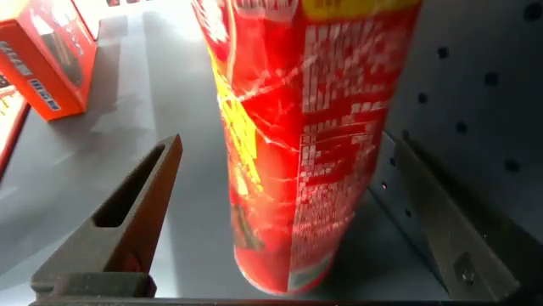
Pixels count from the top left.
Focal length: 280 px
**How much farther from the camera is the point at x=200, y=254 than the point at x=495, y=61? [millimeters] Tell me briefly.**
95 millimeters behind.

**How much farther from the camera is the point at x=126, y=99 than the point at x=137, y=236? [millimeters] Tell me briefly.**
253 millimeters behind.

**How much farther from the camera is the point at x=249, y=283 than the point at x=351, y=133? [millimeters] Tell me briefly.**
94 millimeters behind.

**Tell me the distance from the viewpoint to the point at x=499, y=105. [millimeters] Tell me briefly.**
Roughly 106 millimeters.

**What's the distance between the point at x=126, y=99 and the point at x=351, y=133? [millimeters] Tell me briefly.**
Roughly 320 millimeters.

